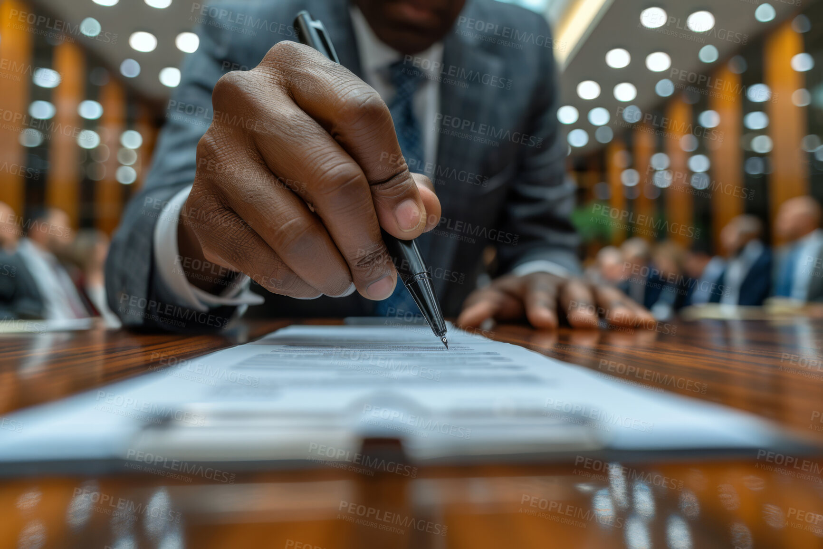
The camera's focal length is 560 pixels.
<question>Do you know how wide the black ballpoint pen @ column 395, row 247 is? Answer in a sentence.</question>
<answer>The real-world width of the black ballpoint pen @ column 395, row 247 is close to 0.010 m.</answer>
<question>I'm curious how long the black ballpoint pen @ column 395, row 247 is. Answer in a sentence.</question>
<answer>The longest visible dimension of the black ballpoint pen @ column 395, row 247 is 0.123 m.</answer>
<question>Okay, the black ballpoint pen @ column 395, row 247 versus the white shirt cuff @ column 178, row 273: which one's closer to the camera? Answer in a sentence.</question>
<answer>Of the white shirt cuff @ column 178, row 273 and the black ballpoint pen @ column 395, row 247, the one nearer the lens is the black ballpoint pen.</answer>
